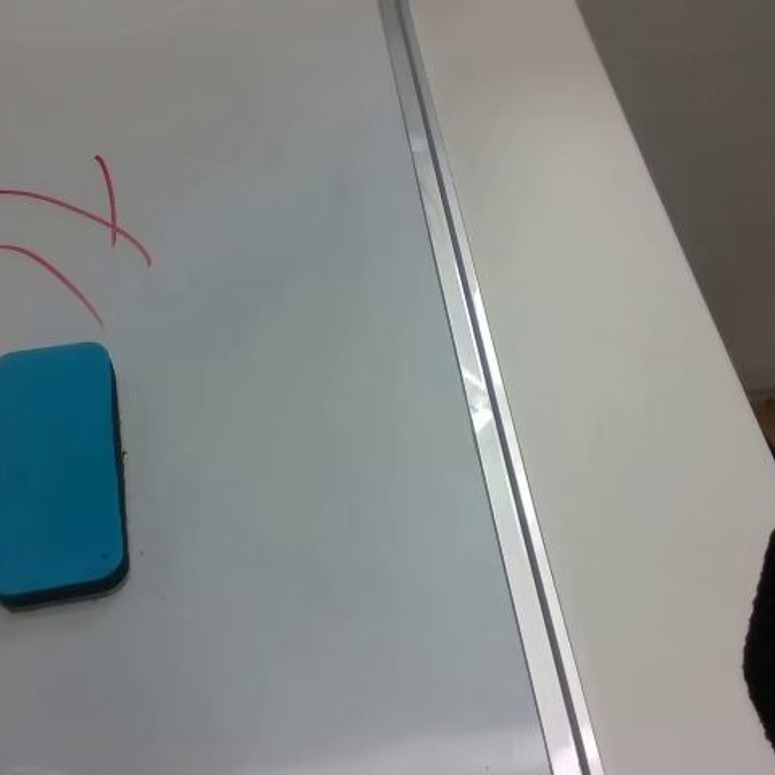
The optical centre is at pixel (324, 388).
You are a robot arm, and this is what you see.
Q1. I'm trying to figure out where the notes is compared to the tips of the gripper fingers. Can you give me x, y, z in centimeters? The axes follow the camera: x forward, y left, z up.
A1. [40.1, 11.4, 11.9]

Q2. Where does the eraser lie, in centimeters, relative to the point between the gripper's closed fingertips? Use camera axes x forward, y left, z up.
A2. [27.8, 11.3, -0.4]

